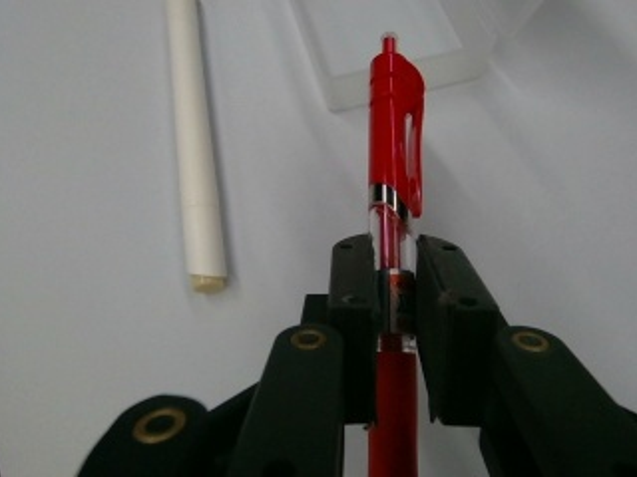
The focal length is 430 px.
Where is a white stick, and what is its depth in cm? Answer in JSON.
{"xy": [196, 163], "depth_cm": 16.0}
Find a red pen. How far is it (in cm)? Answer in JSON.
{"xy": [395, 76], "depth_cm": 10.4}
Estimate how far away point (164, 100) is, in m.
0.181
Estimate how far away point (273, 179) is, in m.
0.167
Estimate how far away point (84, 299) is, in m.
0.149
